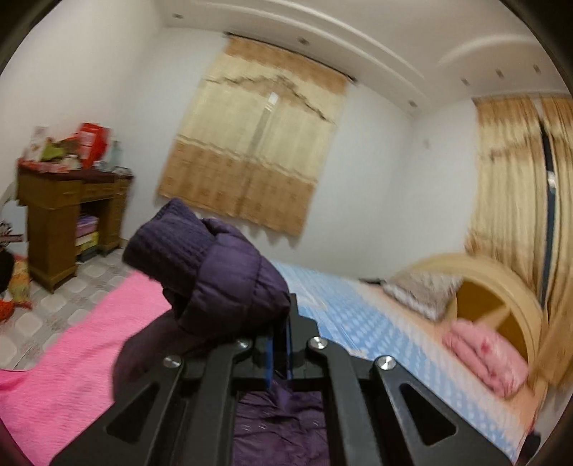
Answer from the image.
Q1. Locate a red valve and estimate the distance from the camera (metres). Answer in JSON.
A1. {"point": null, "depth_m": null}

Q2. what is distance of the surface at (x=328, y=61) to the camera
(Unit: metres) Answer in JSON.
A2. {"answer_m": 1.76}

Q3. please estimate depth for the surface at (x=192, y=163)
(Unit: metres) Answer in JSON.
A3. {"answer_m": 1.81}

